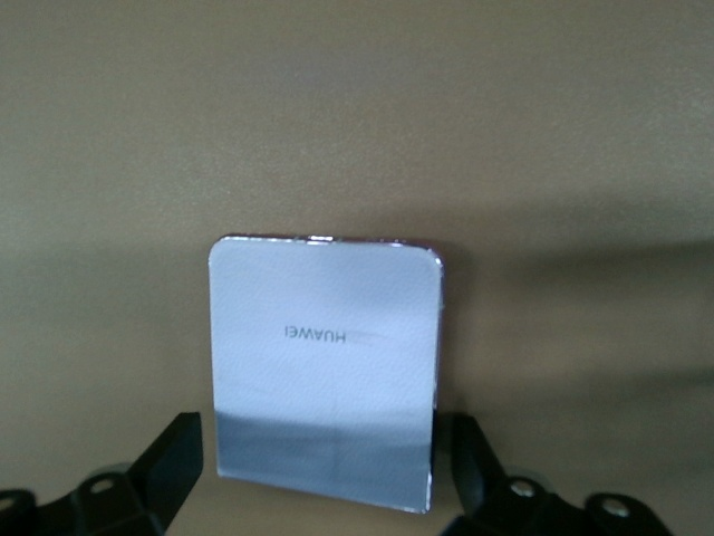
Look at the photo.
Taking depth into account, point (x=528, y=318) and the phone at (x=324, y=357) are 7 cm apart.
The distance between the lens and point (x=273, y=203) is 15 cm.
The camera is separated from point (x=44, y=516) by 10 cm.
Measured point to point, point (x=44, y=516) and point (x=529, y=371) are 14 cm apart.
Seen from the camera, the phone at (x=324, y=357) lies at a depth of 13 cm.
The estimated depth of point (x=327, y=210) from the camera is 14 cm.
